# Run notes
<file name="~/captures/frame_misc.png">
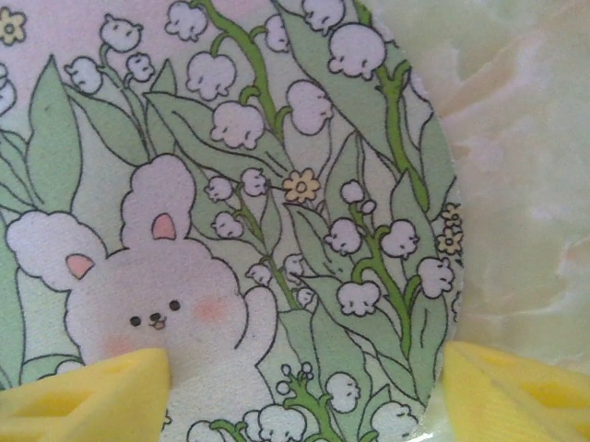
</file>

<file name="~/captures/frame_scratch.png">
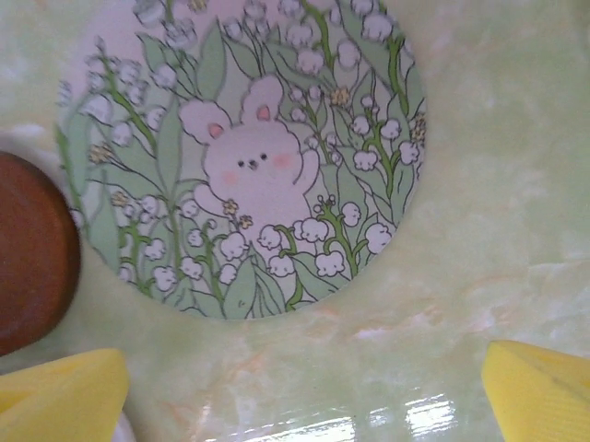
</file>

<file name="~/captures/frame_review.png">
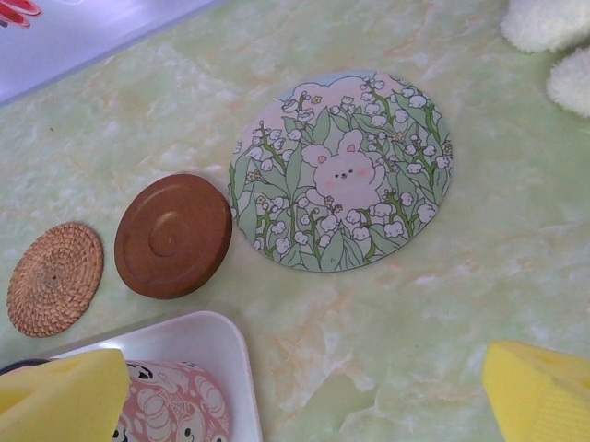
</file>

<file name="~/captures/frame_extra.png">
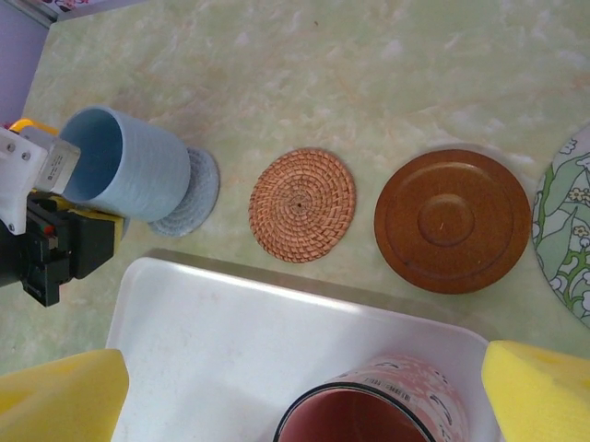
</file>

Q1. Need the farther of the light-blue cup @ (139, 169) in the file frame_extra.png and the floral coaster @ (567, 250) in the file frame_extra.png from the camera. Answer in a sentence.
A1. That would be the light-blue cup.

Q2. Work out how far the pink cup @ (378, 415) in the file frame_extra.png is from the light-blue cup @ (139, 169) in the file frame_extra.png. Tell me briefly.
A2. Looks like 27.8 cm.

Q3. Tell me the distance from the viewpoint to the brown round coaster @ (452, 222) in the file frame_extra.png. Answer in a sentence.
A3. I'd say 26.9 cm.

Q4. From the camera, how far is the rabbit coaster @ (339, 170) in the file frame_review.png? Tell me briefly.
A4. Around 28.4 cm.

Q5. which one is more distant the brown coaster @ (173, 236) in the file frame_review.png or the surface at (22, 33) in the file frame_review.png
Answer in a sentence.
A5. The surface at (22, 33) in the file frame_review.png is deeper.

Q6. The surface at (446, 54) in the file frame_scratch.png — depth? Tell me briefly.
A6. Approximately 16.1 cm.

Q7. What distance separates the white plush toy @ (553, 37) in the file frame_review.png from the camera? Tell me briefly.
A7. 24.4 cm, roughly.

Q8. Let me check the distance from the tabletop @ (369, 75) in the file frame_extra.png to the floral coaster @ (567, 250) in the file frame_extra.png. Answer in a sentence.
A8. They're about 21.5 cm apart.

